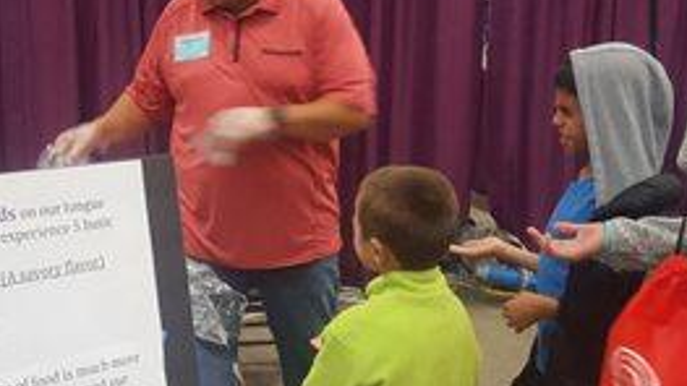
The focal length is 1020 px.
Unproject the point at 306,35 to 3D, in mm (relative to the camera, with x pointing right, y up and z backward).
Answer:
(-82, 343, -2246)

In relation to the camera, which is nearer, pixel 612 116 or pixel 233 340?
pixel 612 116

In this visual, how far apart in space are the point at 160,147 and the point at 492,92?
149 cm

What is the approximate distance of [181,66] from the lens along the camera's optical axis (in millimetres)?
2321

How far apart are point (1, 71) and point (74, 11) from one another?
1.12 ft

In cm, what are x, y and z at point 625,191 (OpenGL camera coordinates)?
(47, 0, -173)

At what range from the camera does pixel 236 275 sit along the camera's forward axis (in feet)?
7.57

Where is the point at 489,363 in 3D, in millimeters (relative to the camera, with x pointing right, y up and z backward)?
(541, -639, -3810)

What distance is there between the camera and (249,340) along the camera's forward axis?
385cm

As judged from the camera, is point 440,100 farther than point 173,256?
Yes

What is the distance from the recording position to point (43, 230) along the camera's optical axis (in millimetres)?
744

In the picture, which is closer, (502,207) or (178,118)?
(178,118)

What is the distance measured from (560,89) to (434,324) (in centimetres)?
66

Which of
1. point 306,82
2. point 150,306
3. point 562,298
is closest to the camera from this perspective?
point 150,306

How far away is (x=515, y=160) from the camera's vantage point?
14.8ft

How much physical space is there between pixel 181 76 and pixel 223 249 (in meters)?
0.41

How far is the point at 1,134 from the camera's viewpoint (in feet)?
11.9

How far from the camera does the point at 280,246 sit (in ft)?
7.44

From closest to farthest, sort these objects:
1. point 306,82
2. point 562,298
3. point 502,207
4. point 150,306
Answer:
point 150,306 → point 562,298 → point 306,82 → point 502,207

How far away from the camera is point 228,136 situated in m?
2.11

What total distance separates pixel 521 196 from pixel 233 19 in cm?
250

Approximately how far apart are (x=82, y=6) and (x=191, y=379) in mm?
3107

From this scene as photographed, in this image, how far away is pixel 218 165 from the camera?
88.2 inches
